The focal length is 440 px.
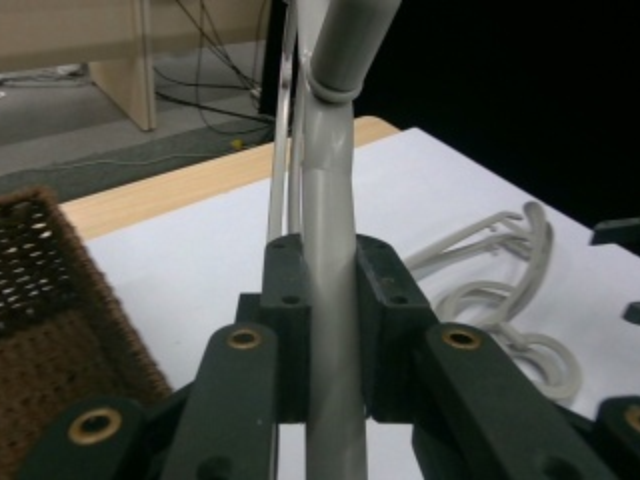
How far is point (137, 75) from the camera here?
1645 mm

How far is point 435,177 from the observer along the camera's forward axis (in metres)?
0.664

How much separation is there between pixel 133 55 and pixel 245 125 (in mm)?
576

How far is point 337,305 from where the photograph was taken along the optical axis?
9.3 centimetres

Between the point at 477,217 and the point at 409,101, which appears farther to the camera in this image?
the point at 409,101

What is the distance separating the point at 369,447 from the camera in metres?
0.345

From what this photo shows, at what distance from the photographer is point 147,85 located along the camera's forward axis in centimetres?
166.3

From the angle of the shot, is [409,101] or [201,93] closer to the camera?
[409,101]

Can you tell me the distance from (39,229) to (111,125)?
1687mm

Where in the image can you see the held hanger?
(327, 249)

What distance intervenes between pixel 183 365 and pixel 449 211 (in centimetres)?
40.8

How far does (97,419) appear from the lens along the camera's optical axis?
5.7 centimetres

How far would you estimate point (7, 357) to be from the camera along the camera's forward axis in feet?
1.078

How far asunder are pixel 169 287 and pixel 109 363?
98 mm

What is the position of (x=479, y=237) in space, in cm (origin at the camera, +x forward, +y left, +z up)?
(57.5, -20.4, 0.4)

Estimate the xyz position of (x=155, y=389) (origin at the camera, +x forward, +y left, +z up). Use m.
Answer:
(0.229, 0.090, -0.081)

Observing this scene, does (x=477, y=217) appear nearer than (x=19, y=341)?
No

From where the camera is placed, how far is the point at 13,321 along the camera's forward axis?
0.351 m
